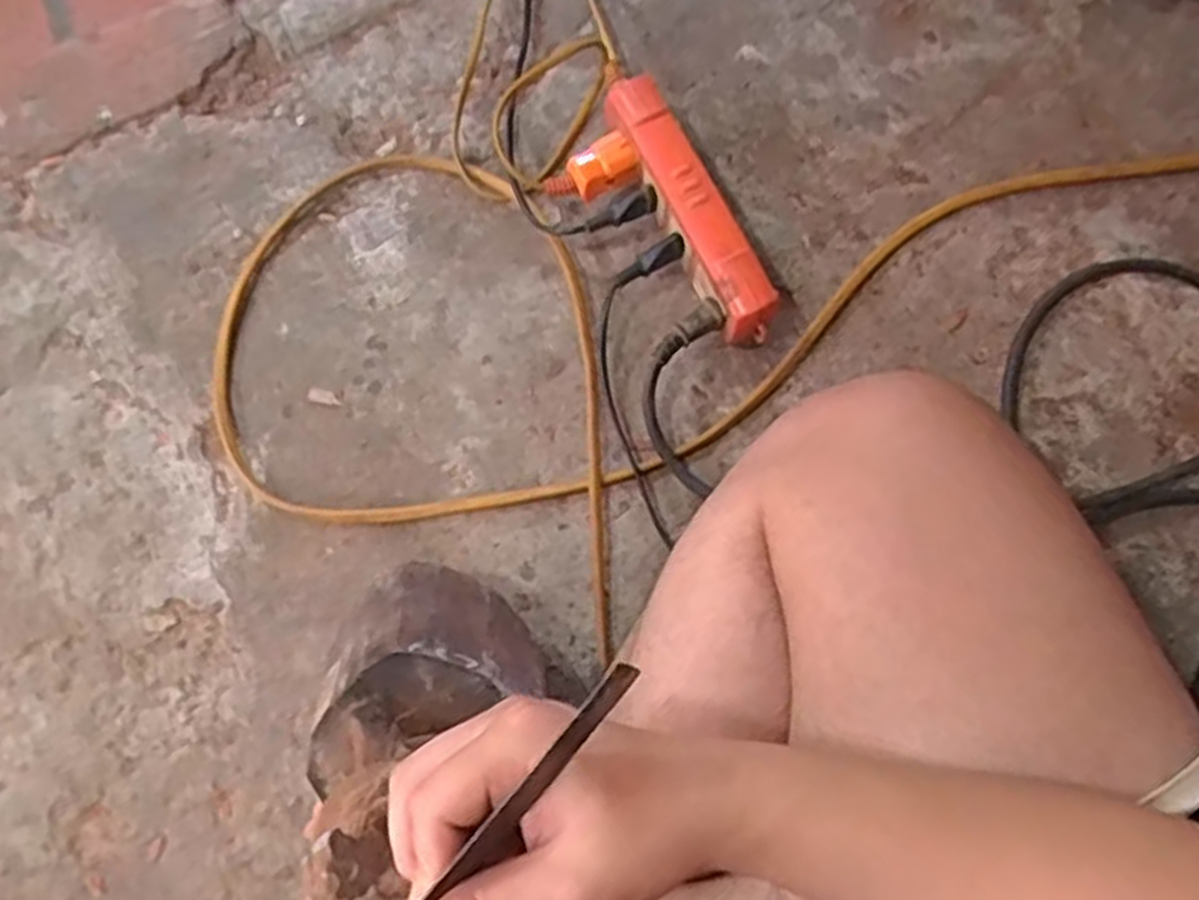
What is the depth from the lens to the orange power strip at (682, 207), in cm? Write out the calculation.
Edge pixels: (620, 81), (763, 336)
Physical size across the line of sight ≈ 19.8 cm
Size in the image = √((763 − 620)² + (336 − 81)²) = 292 px
Focal length ≈ 930 px
Distance = focal length × physical size / size in the image = 930 × 19.8 / 292 = 63.1 cm
